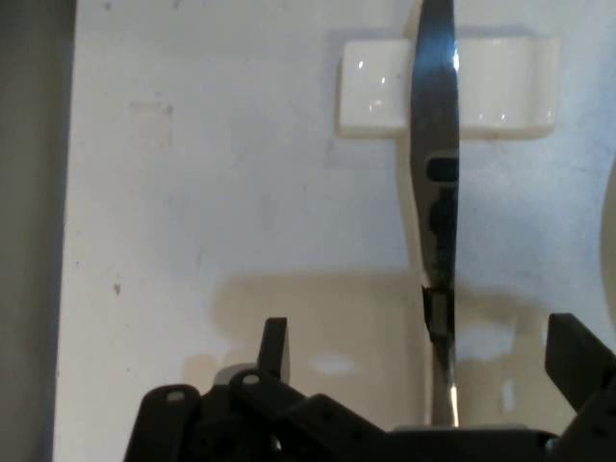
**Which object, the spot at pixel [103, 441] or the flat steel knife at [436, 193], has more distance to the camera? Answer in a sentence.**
Depth comparison of the spot at pixel [103, 441] and the flat steel knife at [436, 193]: the farther is the spot at pixel [103, 441].

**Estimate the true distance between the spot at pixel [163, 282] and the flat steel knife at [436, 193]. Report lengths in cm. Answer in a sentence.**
In the real scene, the spot at pixel [163, 282] and the flat steel knife at [436, 193] are separated by 11.7 centimetres, point to point.

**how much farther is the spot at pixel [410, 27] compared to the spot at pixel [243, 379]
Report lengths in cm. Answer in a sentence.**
From the camera, the spot at pixel [410, 27] is more distant than the spot at pixel [243, 379] by 9.3 centimetres.

